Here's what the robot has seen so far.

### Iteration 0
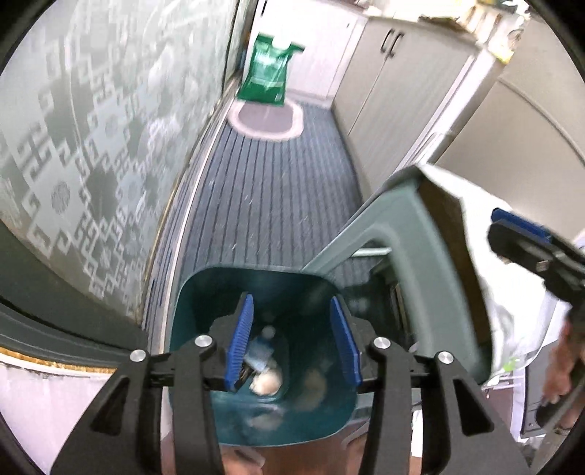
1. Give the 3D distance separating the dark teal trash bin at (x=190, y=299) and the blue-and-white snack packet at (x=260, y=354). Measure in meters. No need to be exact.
0.25 m.
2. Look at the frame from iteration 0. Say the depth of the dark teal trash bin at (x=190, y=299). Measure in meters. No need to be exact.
0.28 m.
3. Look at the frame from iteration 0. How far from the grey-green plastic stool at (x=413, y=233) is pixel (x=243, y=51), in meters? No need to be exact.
1.44 m.

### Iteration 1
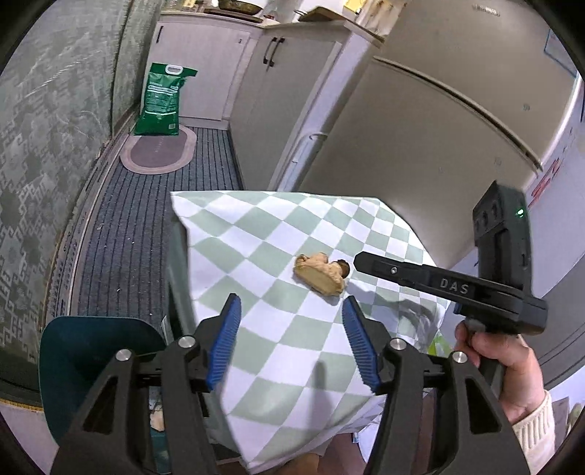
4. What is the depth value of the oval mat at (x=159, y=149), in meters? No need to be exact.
0.93 m.

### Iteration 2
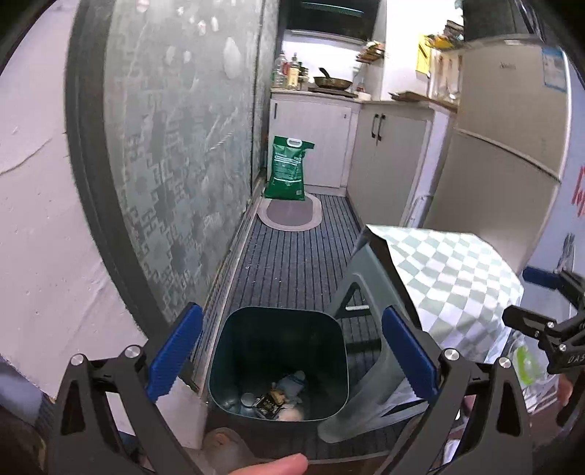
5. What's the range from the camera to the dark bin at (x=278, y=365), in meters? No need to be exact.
0.55 m.
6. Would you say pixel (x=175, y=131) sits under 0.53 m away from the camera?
Yes.
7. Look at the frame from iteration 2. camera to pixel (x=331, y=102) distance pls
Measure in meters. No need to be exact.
1.25 m.
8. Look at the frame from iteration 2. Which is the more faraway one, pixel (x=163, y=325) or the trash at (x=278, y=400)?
The trash at (x=278, y=400).
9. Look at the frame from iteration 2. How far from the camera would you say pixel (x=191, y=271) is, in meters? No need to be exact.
0.48 m.
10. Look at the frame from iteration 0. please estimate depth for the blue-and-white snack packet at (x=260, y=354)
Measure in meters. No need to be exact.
0.45 m.
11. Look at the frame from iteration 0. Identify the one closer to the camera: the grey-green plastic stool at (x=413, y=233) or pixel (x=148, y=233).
The grey-green plastic stool at (x=413, y=233).
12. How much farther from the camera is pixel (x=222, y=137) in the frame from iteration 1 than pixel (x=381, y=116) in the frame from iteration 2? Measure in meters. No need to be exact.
0.34 m.
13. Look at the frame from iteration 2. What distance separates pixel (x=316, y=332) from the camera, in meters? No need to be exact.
0.45 m.
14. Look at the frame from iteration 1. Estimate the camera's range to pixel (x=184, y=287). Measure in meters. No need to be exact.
0.17 m.
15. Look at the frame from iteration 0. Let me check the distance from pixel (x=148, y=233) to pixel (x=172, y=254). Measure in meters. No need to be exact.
0.13 m.
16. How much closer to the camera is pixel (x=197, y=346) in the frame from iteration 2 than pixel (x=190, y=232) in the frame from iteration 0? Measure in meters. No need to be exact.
0.10 m.
